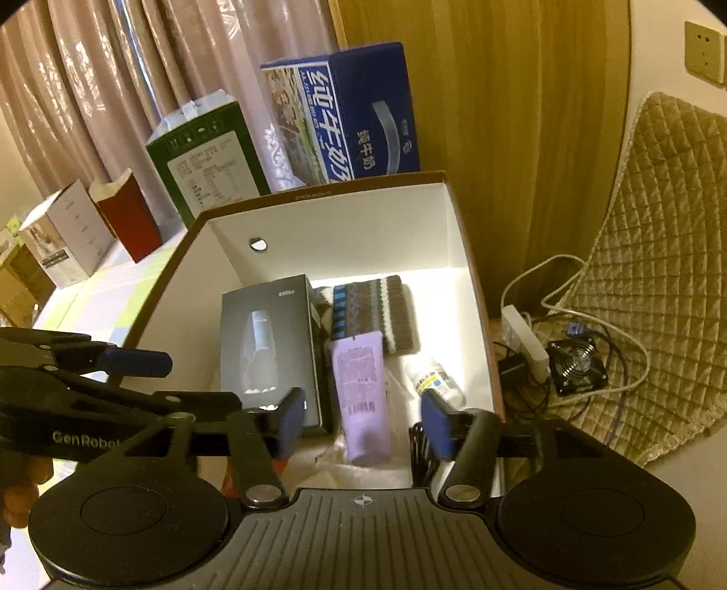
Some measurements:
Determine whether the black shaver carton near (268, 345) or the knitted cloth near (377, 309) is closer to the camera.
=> black shaver carton
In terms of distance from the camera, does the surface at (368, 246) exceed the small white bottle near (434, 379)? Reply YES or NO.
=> YES.
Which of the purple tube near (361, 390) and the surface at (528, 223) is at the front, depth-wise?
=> purple tube near (361, 390)
